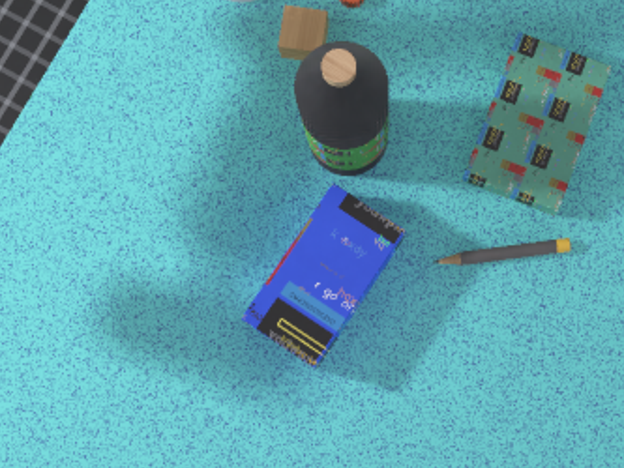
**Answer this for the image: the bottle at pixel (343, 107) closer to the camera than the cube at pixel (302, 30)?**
yep

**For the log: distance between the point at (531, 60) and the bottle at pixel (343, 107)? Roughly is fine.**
The straight-line distance between the point at (531, 60) and the bottle at pixel (343, 107) is 0.3 meters.

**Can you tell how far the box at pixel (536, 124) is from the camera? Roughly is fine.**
In camera coordinates, the box at pixel (536, 124) has a depth of 1.4 meters.

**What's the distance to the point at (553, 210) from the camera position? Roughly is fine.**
The camera sees the point at (553, 210) at a depth of 1.4 meters.

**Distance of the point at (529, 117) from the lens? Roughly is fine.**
The distance from the camera to the point at (529, 117) is 1.4 meters.

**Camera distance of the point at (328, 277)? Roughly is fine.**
The distance from the camera to the point at (328, 277) is 1.3 meters.

